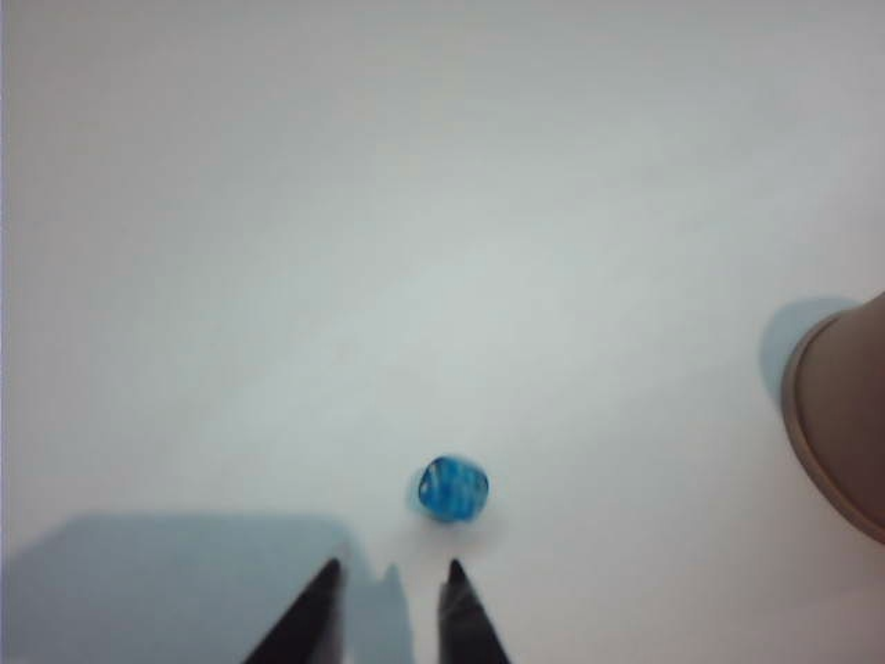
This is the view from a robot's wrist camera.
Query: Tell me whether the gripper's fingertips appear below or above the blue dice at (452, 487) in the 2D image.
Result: below
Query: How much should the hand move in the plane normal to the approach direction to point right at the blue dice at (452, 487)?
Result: 0.8 cm to the right and 2.5 cm down
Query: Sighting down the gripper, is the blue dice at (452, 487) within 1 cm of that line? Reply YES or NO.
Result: NO
